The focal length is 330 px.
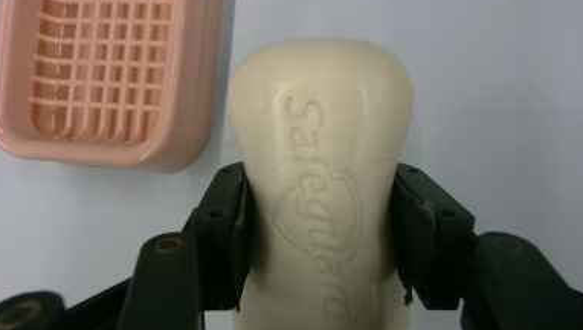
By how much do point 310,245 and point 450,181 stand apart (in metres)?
0.099

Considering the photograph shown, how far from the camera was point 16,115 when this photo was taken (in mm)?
143

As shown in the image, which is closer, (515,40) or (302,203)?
(302,203)

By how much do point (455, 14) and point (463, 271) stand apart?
13.0 cm

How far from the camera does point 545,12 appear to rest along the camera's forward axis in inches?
5.83

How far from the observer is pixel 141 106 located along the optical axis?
0.149 metres

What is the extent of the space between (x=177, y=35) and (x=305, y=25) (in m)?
0.063

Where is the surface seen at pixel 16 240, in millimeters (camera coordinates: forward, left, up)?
(173, 145, -40)

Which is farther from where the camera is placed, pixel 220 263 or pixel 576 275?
pixel 576 275

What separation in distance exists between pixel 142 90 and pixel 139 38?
0.027 m

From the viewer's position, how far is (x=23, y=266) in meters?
0.172

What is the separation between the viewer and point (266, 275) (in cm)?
8.2

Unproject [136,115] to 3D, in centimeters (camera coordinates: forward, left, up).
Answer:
(15.0, 7.0, 2.3)

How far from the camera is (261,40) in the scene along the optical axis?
0.162 m

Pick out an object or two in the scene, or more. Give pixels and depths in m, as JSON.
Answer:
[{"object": "dish", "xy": [196, 95], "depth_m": 0.144}, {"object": "soap", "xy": [321, 170], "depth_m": 0.075}]

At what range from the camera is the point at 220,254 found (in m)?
0.069

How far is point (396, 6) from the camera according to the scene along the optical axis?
0.510ft

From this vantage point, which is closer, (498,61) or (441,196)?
(441,196)
